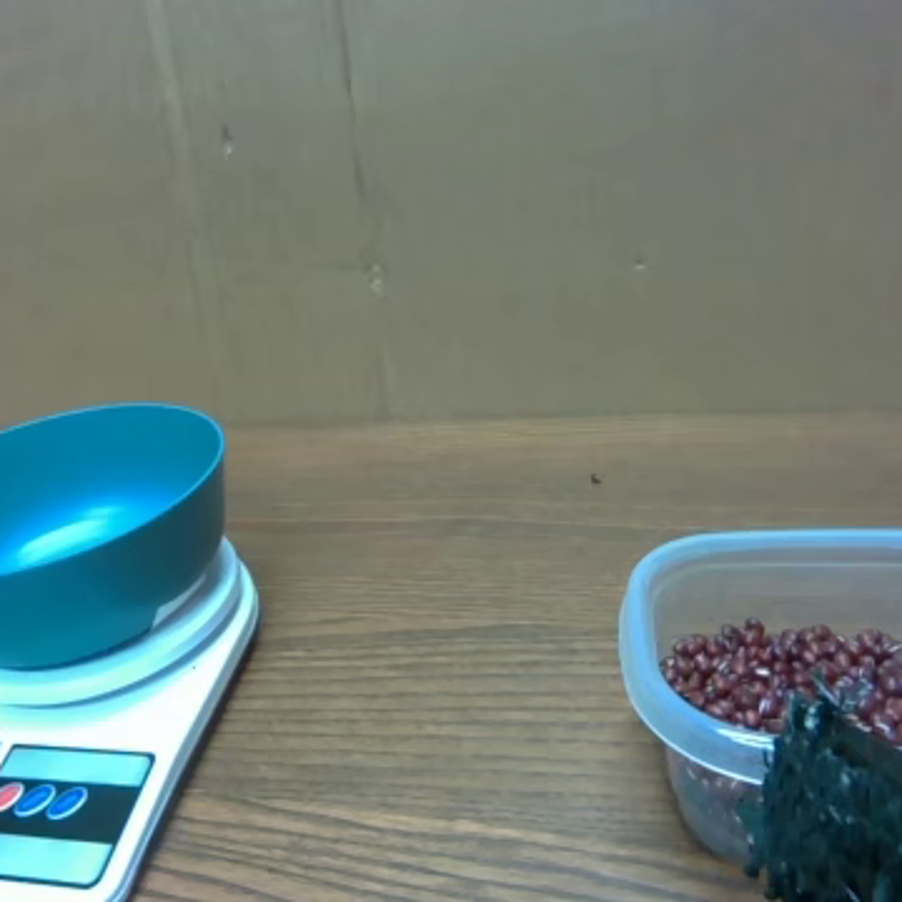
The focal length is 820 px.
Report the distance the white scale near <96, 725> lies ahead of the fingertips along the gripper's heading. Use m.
0.189 m.

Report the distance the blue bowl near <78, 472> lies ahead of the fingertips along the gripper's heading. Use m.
0.336 m.

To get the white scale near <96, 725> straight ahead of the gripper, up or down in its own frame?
Down.

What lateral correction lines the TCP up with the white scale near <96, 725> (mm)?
Left: 121 mm.

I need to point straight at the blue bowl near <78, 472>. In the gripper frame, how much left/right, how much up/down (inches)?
Left: 6.8 in, down: 5.2 in.

